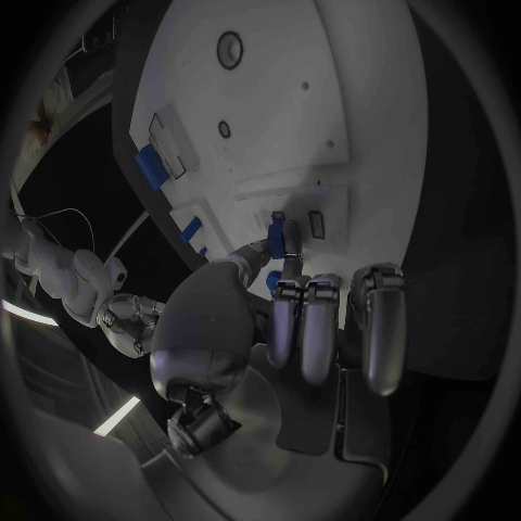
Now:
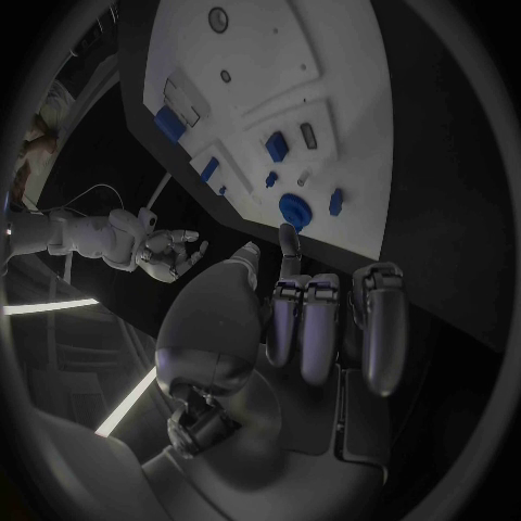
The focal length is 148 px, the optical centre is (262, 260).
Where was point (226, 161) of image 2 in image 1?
[210, 225]
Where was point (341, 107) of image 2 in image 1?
[361, 199]
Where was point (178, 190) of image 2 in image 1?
[156, 230]
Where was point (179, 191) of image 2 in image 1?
[157, 232]
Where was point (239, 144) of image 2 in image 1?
[227, 211]
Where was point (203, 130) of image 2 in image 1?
[188, 185]
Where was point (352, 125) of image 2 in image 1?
[369, 219]
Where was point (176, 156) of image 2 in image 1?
[157, 201]
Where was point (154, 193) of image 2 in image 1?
[132, 228]
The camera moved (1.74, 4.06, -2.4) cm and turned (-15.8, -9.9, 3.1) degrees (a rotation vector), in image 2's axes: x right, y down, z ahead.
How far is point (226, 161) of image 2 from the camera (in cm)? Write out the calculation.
In image 1: (210, 225)
Lens distortion: too large to triangulate
Depth by eye ≈ 23.5 cm
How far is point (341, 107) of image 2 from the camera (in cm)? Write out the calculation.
In image 1: (361, 199)
Lens distortion: too large to triangulate
Depth by eye ≈ 8.7 cm
